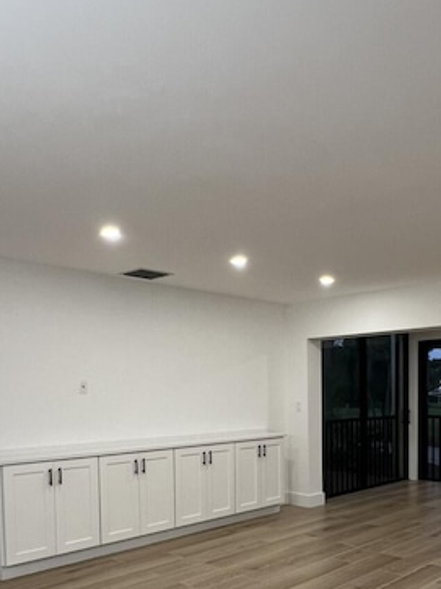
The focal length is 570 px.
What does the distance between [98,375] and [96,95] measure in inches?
137

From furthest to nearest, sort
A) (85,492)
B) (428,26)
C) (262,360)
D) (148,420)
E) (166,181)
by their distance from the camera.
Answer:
(262,360)
(148,420)
(85,492)
(166,181)
(428,26)

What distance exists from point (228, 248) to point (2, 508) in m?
2.60

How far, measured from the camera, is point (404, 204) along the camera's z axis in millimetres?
3422

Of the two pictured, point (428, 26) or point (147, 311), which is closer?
point (428, 26)

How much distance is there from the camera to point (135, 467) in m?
5.03

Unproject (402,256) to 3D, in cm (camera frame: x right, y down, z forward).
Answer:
(148, -27, 463)

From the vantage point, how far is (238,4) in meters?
1.86

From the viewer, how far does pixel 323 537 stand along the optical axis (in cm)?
499

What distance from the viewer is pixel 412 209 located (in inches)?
138

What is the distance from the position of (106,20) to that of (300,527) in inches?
190

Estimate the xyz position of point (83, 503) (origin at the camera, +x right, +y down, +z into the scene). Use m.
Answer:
(-1.13, 1.76, 4.63)

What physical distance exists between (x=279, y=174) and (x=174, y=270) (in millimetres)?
2383

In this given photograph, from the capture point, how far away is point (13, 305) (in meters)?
5.08

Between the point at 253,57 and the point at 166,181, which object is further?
the point at 166,181

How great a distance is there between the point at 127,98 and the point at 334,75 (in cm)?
78

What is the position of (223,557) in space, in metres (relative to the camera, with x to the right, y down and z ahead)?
(0.02, 2.25, 4.54)

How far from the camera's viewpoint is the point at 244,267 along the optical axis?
5.13 meters

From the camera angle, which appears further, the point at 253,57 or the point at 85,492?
the point at 85,492

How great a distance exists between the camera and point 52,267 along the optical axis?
5.34m

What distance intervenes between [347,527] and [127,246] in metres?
3.38

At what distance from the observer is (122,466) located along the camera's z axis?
496cm

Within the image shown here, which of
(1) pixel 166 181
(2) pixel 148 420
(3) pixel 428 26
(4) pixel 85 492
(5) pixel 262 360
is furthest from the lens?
(5) pixel 262 360
